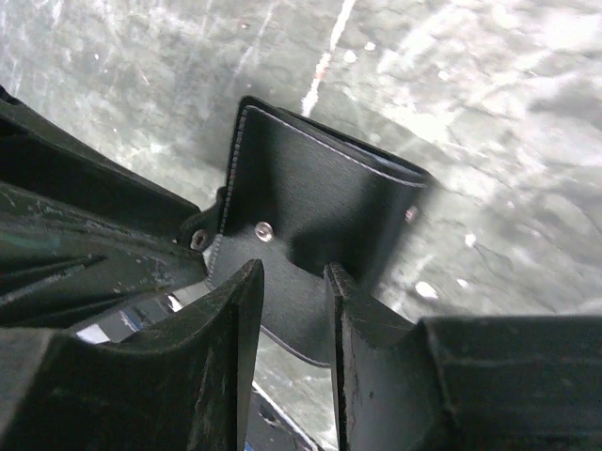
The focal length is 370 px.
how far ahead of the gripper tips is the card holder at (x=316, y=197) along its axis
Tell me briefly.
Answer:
About 15 mm, forward only.
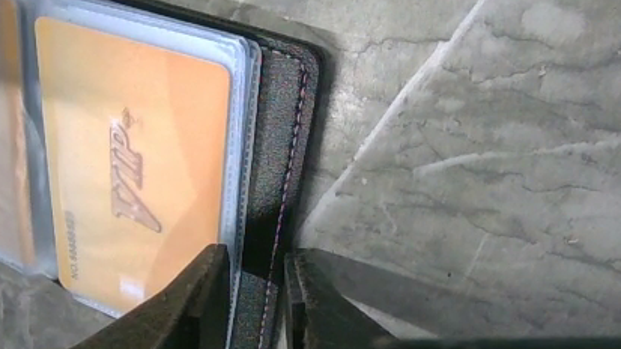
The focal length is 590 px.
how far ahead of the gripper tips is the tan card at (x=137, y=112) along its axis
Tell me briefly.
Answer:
About 23 mm, forward only.
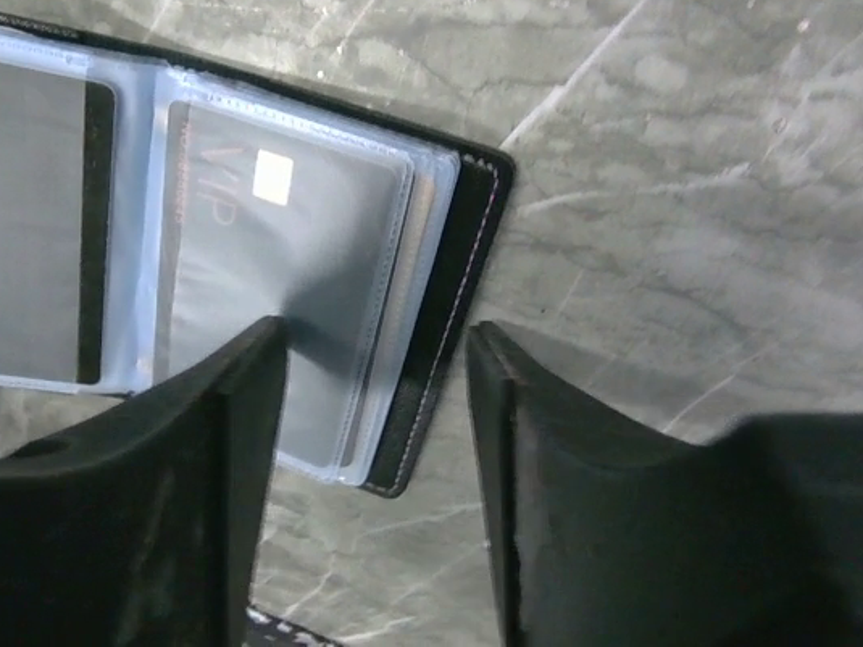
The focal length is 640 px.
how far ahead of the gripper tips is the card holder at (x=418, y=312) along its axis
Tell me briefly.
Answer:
About 6 mm, forward only.
